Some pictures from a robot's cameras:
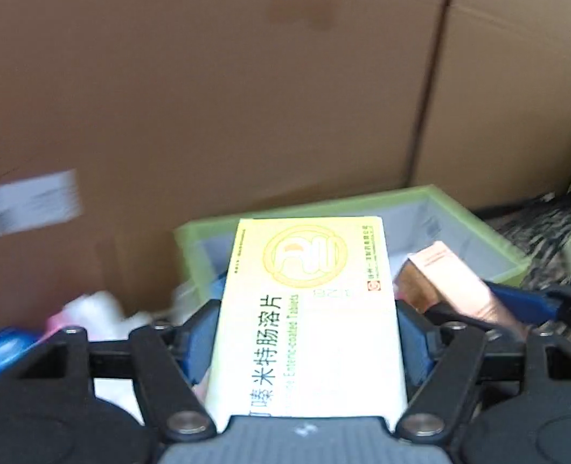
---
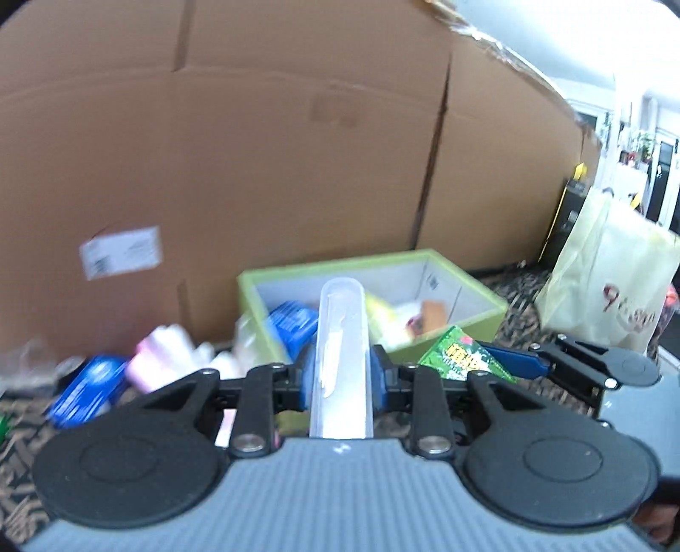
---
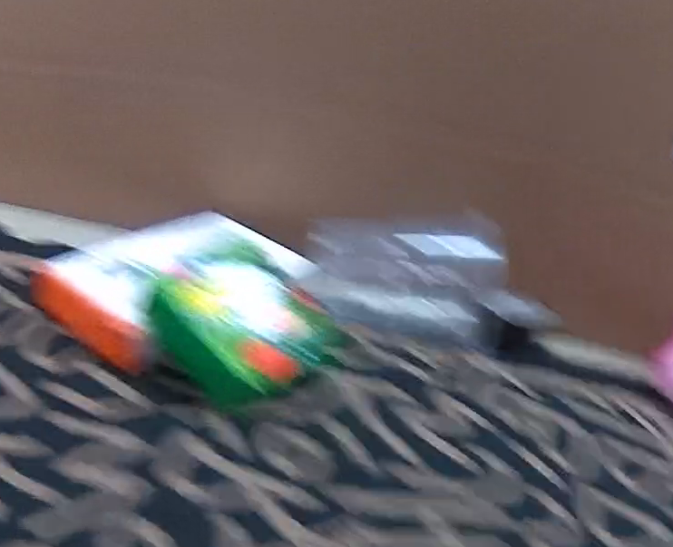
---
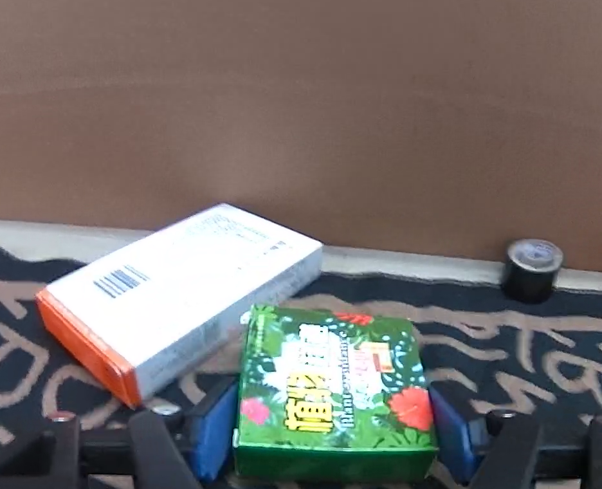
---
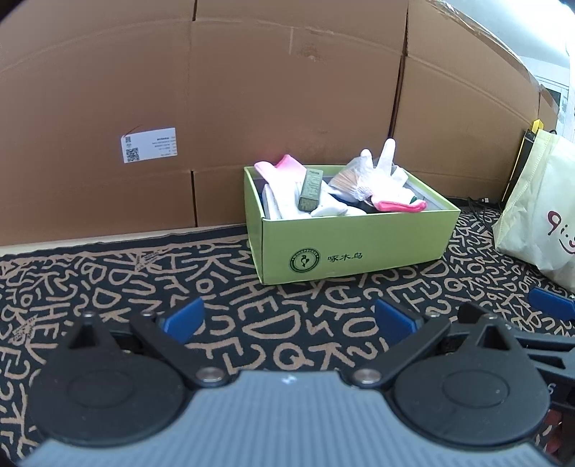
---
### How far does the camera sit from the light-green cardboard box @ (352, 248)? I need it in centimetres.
30.5

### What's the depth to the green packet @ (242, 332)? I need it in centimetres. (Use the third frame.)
27.0

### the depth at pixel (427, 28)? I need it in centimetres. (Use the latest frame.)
33.7

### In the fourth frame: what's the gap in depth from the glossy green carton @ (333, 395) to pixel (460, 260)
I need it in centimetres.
12.5

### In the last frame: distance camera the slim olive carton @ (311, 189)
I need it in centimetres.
32.4

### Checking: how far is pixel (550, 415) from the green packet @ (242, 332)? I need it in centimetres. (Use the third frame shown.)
14.8

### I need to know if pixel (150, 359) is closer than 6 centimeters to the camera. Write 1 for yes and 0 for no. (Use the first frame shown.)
0

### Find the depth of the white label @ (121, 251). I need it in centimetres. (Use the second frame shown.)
27.1

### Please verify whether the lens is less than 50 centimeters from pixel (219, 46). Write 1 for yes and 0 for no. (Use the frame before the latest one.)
1

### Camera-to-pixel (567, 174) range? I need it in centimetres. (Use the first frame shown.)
69.5

